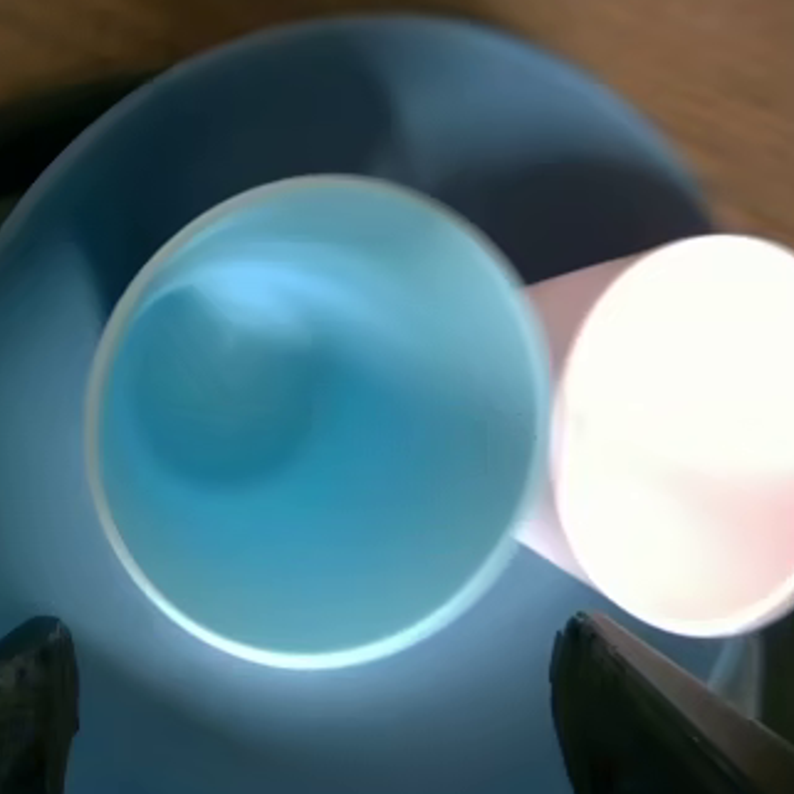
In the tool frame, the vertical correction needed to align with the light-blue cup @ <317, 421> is 2.6 centimeters down.
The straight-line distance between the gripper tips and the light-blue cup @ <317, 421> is 10.6 centimeters.
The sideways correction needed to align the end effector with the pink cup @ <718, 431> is 7.8 centimeters to the right.
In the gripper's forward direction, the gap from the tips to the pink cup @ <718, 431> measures 6.2 centimeters.
